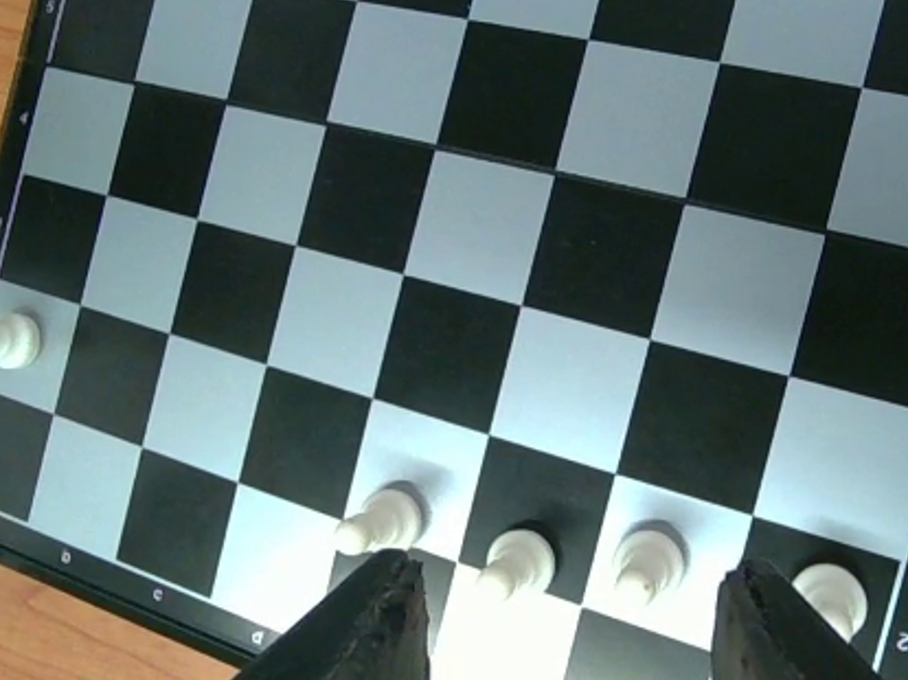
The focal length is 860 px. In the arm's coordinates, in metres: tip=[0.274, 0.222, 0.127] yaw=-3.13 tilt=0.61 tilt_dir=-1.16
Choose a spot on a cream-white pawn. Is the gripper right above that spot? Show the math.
Cream-white pawn: pixel (827, 586)
Going straight down, the gripper lands at: (701, 475)
Offset right in the image ≈ 0.027 m
Offset up in the image ≈ -0.021 m
Image right, in the arm's axes = (cos(yaw), sin(yaw)) = (cos(-3.13), sin(-3.13)) = (-1.000, -0.012)
Image up, in the arm's axes = (-sin(yaw), cos(yaw)) = (0.012, -1.000)
Move = offset right × image right + offset up × image up = 0.027 × (-1.000, -0.012) + (-0.021) × (0.012, -1.000) = (-0.027, 0.021) m
Goal = tip + move = (0.274, 0.222) + (-0.027, 0.021) = (0.247, 0.243) m
Distance to move = √((-0.027)² + 0.021²) = 0.034 m
Lined up (within 0.02 m)? 0.034 ≥ 0.02, so no
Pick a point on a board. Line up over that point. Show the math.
Board: pixel (575, 159)
Going straight down, the gripper lands at: (701, 475)
Offset right in the image ≈ -0.028 m
Offset up in the image ≈ 0.073 m
Image right, in the arm's axes = (cos(yaw), sin(yaw)) = (cos(-3.13), sin(-3.13)) = (-1.000, -0.012)
Image up, in the arm's axes = (-sin(yaw), cos(yaw)) = (0.012, -1.000)
Move = offset right × image right + offset up × image up = -0.028 × (-1.000, -0.012) + 0.073 × (0.012, -1.000) = (0.029, -0.073) m
Goal = tip + move = (0.274, 0.222) + (0.029, -0.073) = (0.303, 0.149) m
Distance to move = √(0.029² + (-0.073)²) = 0.079 m
Lined up before moving (within 0.02 m)? 0.079 ≥ 0.02, so no
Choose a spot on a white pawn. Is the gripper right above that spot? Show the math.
White pawn: pixel (9, 341)
Going straight down, the gripper lands at: (701, 475)
Offset right in the image ≈ -0.190 m
Offset up in the image ≈ 0.031 m
Image right, in the arm's axes = (cos(yaw), sin(yaw)) = (cos(-3.13), sin(-3.13)) = (-1.000, -0.012)
Image up, in the arm's axes = (-sin(yaw), cos(yaw)) = (0.012, -1.000)
Move = offset right × image right + offset up × image up = -0.190 × (-1.000, -0.012) + 0.031 × (0.012, -1.000) = (0.190, -0.029) m
Goal = tip + move = (0.274, 0.222) + (0.190, -0.029) = (0.464, 0.193) m
Distance to move = √(0.190² + (-0.029)²) = 0.192 m
Lined up (within 0.02 m)? 0.192 ≥ 0.02, so no
